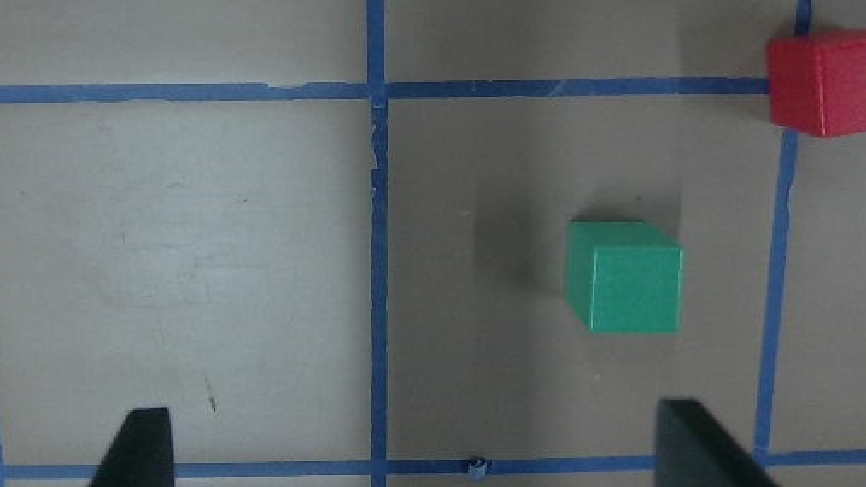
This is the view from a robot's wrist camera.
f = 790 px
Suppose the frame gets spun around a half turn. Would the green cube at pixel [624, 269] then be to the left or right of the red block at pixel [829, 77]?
right
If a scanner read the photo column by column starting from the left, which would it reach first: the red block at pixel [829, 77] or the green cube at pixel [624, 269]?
the green cube
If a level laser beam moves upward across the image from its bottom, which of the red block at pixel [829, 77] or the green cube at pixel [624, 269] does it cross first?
the green cube
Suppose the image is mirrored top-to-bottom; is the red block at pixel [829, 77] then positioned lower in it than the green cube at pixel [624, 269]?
yes
